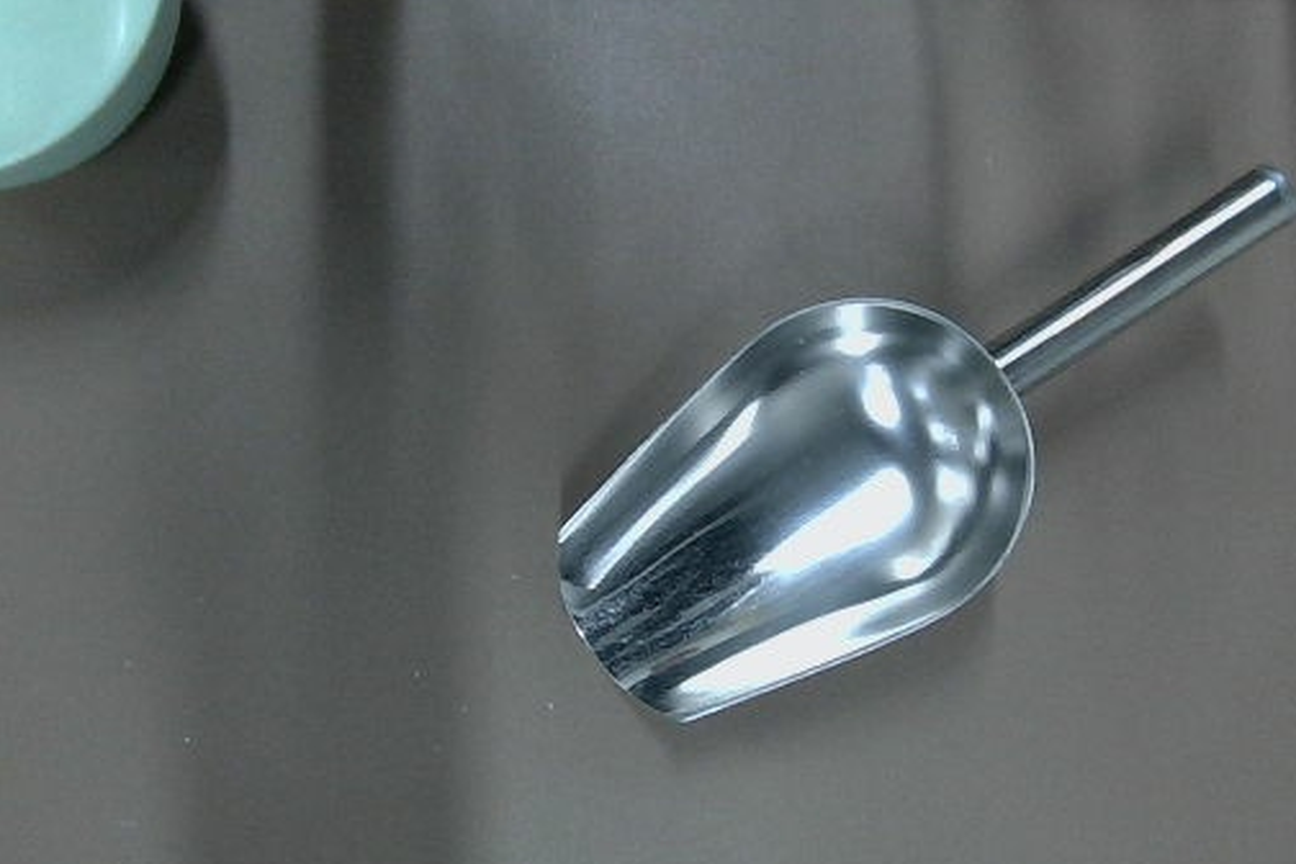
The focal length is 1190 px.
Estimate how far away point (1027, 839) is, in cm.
37.8
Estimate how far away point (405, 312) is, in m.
0.380
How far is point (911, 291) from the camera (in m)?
0.384
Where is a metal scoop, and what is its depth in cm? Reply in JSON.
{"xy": [837, 489], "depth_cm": 35.4}
